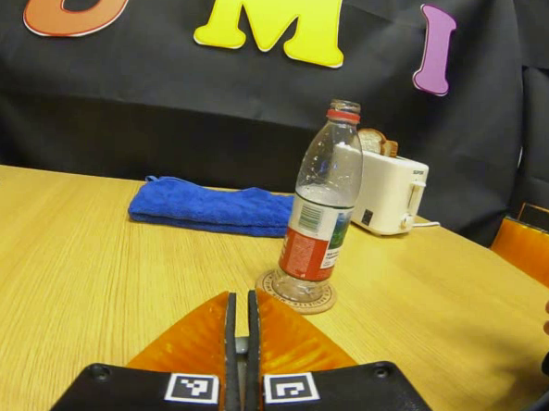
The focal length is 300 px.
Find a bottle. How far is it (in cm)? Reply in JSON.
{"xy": [332, 163], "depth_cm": 22.7}
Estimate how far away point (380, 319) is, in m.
0.24
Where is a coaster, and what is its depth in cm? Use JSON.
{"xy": [307, 306], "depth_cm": 25.0}
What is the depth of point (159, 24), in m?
0.51
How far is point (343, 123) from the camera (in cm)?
22.8
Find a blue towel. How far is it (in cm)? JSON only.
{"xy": [176, 203], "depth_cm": 41.6}
